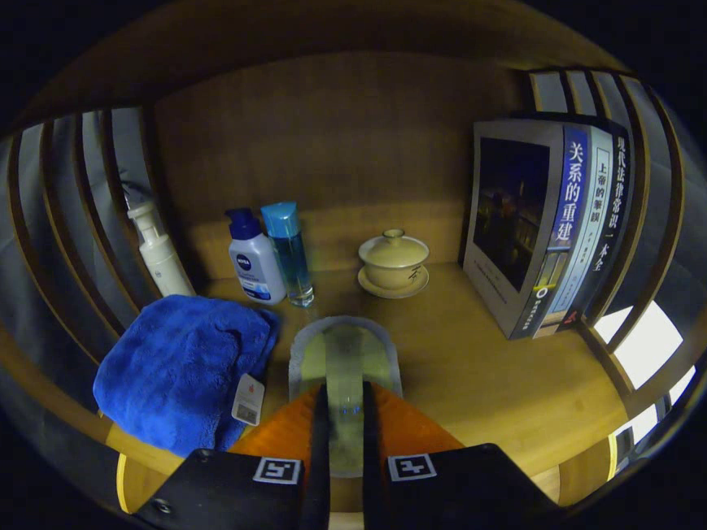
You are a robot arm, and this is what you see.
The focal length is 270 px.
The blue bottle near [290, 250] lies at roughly 292mm from the camera.
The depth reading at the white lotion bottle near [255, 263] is 301mm.
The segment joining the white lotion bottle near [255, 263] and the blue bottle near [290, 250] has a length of 49mm.
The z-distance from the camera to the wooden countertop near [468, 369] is 225mm.
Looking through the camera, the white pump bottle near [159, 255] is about 268mm away.
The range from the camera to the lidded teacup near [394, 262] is 301mm.
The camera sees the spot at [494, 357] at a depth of 233mm.
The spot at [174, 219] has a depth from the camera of 353mm.
